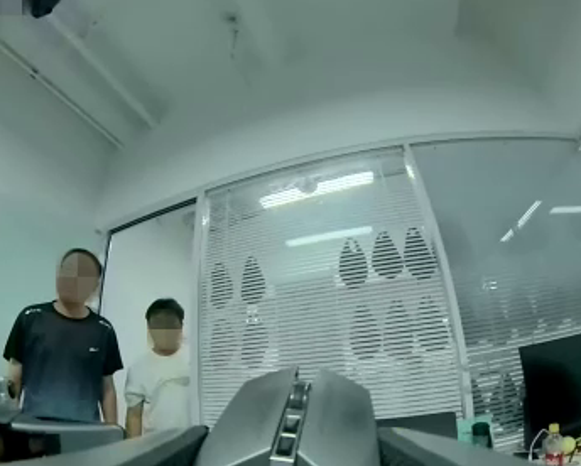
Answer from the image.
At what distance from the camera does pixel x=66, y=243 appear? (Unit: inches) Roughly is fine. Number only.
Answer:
57
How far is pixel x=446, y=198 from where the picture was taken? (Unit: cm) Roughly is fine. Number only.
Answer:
117
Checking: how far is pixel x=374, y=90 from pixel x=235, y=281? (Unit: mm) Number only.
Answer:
1494
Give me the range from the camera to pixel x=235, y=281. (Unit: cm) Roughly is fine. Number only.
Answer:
130
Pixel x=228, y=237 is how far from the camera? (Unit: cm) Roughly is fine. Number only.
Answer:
143
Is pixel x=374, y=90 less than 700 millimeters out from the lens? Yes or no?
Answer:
no
